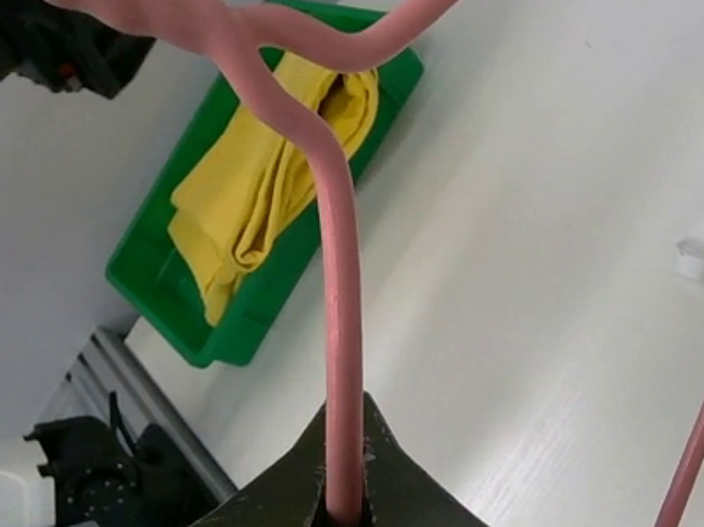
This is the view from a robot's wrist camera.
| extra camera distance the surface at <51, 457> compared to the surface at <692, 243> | 12 centimetres |
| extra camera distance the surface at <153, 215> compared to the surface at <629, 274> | 33 centimetres |
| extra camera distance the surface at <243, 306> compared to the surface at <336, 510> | 54 centimetres |
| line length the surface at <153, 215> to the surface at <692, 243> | 58 centimetres |
